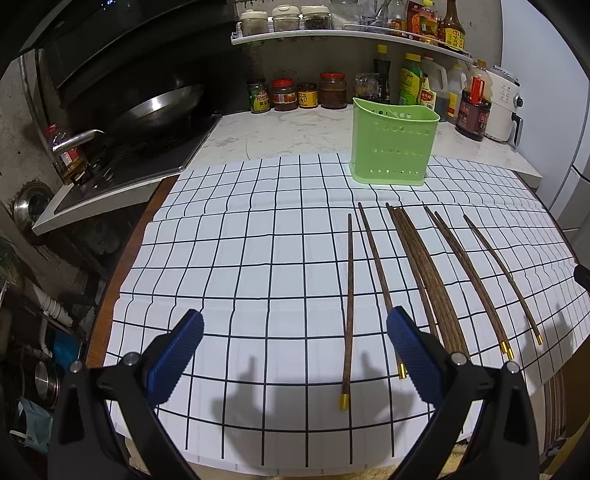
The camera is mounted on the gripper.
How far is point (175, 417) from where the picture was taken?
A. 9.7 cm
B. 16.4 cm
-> B. 16.4 cm
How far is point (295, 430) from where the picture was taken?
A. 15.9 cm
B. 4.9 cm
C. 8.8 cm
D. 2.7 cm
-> A. 15.9 cm
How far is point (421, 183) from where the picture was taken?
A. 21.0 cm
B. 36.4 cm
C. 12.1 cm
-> B. 36.4 cm
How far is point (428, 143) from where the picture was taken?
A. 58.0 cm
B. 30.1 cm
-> B. 30.1 cm
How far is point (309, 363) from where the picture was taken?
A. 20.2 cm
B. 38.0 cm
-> A. 20.2 cm
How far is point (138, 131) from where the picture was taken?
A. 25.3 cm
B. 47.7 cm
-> B. 47.7 cm
